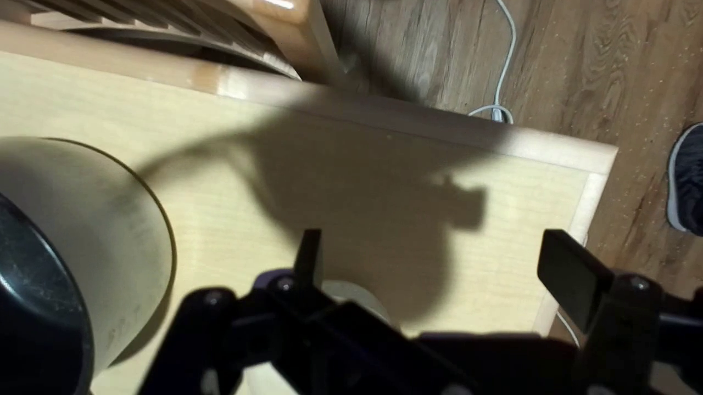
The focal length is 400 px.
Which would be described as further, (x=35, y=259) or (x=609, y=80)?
(x=609, y=80)

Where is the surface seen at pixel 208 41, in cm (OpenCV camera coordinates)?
(-16.6, -18.0, 46.4)

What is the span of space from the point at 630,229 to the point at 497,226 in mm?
1106

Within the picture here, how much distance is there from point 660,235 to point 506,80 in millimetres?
701

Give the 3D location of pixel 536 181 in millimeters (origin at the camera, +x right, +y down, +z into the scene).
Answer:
(170, -15, 375)

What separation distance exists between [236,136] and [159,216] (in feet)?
0.35

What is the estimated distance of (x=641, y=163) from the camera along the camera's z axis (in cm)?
116.9

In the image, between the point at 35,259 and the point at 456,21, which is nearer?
the point at 35,259

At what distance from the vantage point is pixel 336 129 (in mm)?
366

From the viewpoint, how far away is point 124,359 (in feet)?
1.42

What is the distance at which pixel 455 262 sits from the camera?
39.9 centimetres

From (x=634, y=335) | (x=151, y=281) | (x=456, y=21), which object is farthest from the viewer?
(x=456, y=21)

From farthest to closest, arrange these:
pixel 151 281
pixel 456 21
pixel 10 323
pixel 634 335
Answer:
pixel 456 21
pixel 10 323
pixel 151 281
pixel 634 335

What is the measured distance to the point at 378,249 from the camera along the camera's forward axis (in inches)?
15.59

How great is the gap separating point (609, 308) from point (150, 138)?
38.2 centimetres

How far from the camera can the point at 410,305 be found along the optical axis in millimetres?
411

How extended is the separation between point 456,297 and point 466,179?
0.401 ft

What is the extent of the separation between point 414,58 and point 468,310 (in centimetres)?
83.8

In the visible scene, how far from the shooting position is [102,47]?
1.175 ft

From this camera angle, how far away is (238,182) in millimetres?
383

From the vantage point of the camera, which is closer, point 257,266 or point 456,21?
point 257,266

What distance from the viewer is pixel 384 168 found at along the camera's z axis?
14.75 inches

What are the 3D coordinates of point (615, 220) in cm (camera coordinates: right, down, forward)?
(79.3, 6.7, 122.5)
